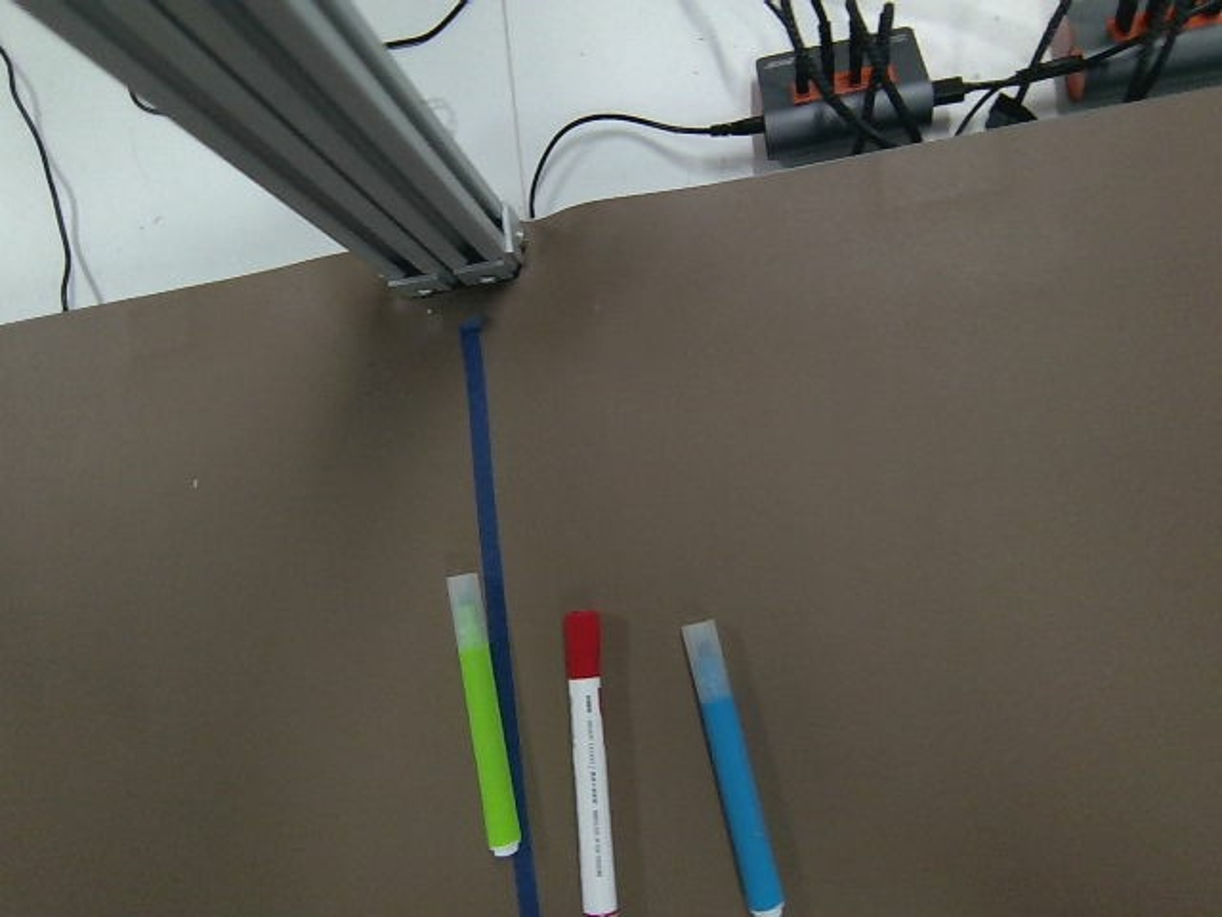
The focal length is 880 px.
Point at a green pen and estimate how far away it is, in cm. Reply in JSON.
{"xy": [503, 826], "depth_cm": 41.0}
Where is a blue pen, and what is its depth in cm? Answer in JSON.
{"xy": [736, 782], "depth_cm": 39.5}
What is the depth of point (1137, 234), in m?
0.399
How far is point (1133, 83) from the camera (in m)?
0.455
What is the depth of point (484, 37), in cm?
59.1
